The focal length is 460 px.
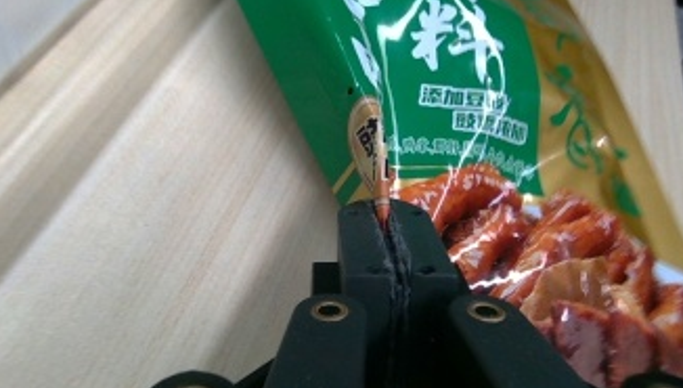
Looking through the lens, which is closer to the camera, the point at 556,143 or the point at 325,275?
the point at 325,275

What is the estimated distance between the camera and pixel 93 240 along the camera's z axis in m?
0.110

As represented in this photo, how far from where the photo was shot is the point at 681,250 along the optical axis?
14.6cm

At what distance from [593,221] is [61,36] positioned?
15.7cm

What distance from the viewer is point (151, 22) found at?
0.483 feet

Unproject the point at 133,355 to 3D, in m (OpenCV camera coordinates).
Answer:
(-0.047, 0.036, 0.100)

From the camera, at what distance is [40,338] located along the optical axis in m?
0.097

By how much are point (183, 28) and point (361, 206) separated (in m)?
0.094

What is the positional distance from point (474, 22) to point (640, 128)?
10.1 centimetres

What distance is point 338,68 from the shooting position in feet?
0.328

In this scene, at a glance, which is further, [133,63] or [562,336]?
[133,63]

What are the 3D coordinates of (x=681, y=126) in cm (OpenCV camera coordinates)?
(14.1, -2.8, 18.9)

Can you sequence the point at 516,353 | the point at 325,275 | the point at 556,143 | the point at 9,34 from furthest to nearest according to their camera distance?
the point at 556,143 → the point at 9,34 → the point at 325,275 → the point at 516,353

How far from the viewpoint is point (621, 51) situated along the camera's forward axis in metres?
0.205

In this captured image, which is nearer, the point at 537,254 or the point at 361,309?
the point at 361,309

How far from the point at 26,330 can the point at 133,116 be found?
0.061 metres

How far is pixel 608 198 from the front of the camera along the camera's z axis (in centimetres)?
13.0

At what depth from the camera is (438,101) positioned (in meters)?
0.115

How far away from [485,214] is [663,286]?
1.85 inches

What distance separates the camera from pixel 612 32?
21.0 centimetres

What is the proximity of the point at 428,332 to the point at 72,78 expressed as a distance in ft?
0.395

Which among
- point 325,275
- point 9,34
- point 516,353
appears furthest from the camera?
point 9,34

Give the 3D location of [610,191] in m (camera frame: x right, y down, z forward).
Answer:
(0.078, -0.001, 0.132)
